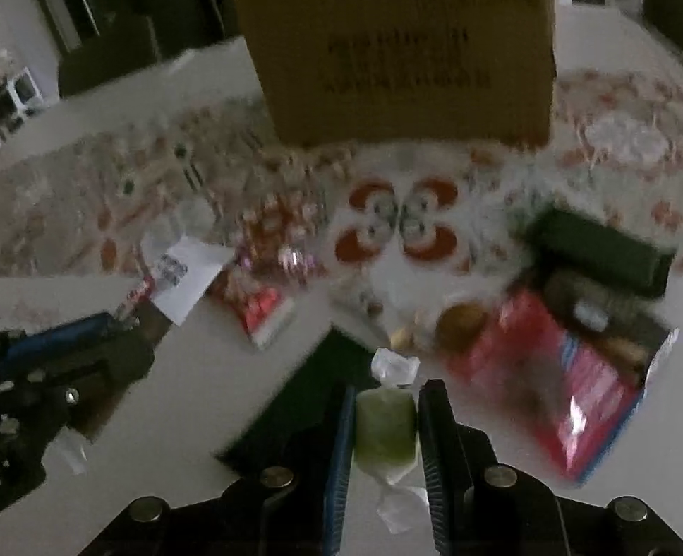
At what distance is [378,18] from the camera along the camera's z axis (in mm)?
257

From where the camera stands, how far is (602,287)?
0.638ft

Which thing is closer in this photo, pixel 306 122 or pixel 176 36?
pixel 306 122

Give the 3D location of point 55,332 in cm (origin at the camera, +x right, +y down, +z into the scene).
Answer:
(-11.2, 2.1, 14.2)

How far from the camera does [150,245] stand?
33.1 cm

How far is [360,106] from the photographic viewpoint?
320mm

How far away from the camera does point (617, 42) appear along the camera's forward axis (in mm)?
409

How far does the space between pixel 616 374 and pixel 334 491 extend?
14.9 centimetres

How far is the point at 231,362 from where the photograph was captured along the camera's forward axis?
23.3cm

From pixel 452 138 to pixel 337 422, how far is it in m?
0.278

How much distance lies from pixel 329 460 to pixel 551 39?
28.2 centimetres

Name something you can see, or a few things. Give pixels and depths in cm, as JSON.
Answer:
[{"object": "dark bar pack", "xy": [599, 249], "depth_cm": 20.7}, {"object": "dark green flat pack", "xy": [303, 398], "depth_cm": 20.0}, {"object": "small green wrapped candy", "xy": [384, 424], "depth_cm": 11.3}, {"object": "round gold sweet", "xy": [461, 323], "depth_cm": 19.9}, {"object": "red-and-blue bag", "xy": [564, 391], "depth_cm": 15.9}]

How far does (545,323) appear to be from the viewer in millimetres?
178

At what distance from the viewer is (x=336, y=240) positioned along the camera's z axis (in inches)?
10.96

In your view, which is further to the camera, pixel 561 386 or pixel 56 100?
pixel 56 100

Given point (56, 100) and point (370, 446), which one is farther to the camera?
point (56, 100)

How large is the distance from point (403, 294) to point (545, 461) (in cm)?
11.7

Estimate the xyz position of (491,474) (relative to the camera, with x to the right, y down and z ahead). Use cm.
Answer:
(2.8, 3.8, 7.5)
